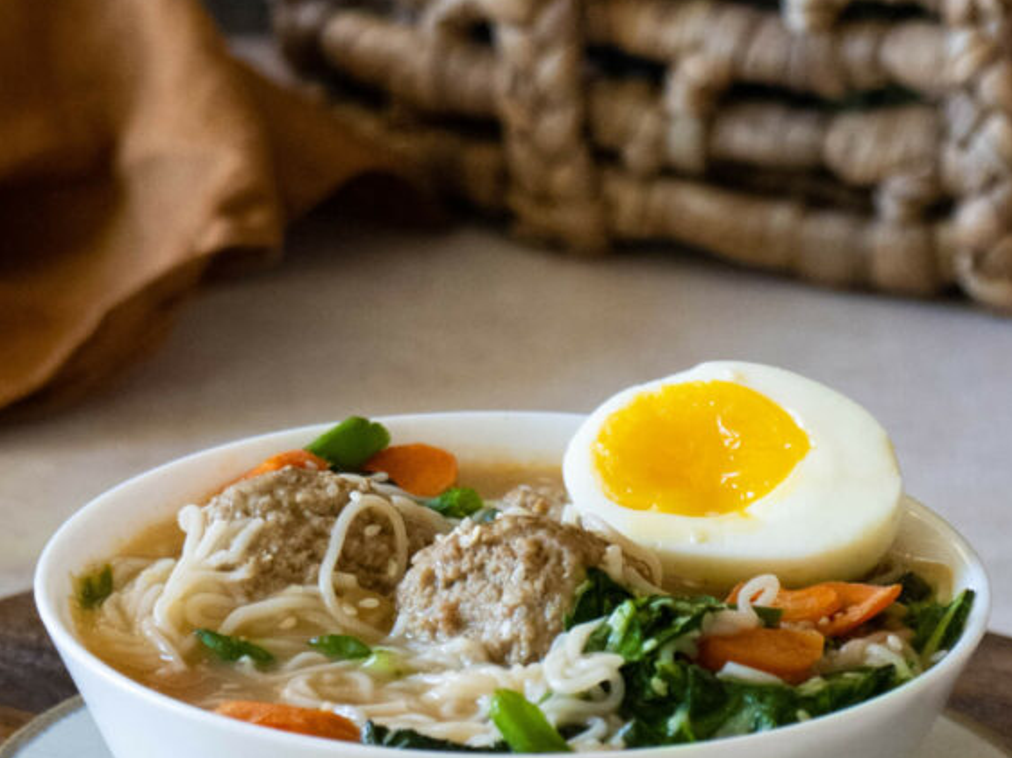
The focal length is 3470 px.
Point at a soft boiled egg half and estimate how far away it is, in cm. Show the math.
Position in the image: (741, 475)
Opposite edges: (567, 453), (899, 500)
Size in pixels = √((899 - 567)² + (500 - 453)²) = 335 px
Actual size ≈ 5.8 cm
Distance = focal length · actual size / size in pixels = 3470 · 5.8 / 335 = 60.1 cm
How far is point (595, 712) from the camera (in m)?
0.528
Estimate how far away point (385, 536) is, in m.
0.592
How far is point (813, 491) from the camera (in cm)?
59.0
